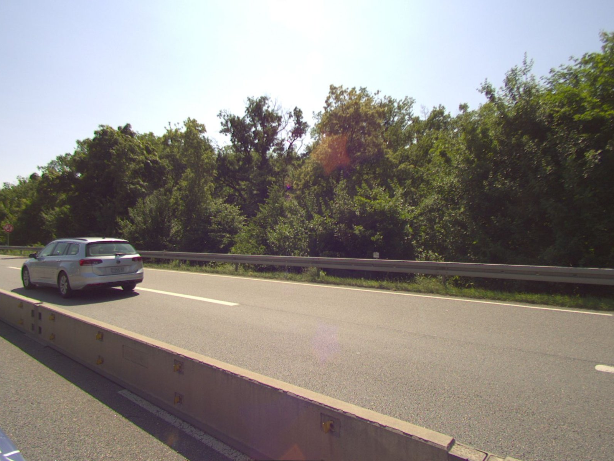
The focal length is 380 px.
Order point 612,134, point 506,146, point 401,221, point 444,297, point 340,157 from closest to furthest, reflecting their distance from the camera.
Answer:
point 444,297 → point 612,134 → point 506,146 → point 401,221 → point 340,157

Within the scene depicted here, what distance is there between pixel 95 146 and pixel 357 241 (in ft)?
94.7

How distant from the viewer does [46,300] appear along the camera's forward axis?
29.1 feet

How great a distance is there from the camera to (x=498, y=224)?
1083 centimetres

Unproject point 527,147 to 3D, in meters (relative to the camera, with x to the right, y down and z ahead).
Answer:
(6.36, -2.32, 11.49)

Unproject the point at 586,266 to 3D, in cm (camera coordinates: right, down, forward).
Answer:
(653, 83, 939)

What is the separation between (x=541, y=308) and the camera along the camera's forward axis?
771 cm

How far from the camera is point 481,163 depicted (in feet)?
37.5

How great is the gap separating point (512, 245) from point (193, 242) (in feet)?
57.9

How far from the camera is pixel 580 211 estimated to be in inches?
381

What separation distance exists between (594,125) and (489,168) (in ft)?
8.34

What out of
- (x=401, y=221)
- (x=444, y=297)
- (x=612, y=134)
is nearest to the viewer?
(x=444, y=297)

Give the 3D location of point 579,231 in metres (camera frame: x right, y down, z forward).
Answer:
(6.63, 0.02, 9.77)

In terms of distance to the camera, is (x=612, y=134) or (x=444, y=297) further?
(x=612, y=134)

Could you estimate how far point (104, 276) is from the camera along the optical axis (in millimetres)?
7611

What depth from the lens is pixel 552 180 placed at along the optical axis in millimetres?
9837

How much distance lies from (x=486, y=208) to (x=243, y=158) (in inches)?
1093

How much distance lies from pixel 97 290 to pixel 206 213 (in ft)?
55.2

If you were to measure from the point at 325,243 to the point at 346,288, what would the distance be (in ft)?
15.5

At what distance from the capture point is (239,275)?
46.1ft

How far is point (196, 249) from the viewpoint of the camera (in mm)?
22861

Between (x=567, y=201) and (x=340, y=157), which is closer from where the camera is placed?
(x=567, y=201)

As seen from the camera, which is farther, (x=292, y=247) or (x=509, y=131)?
(x=292, y=247)
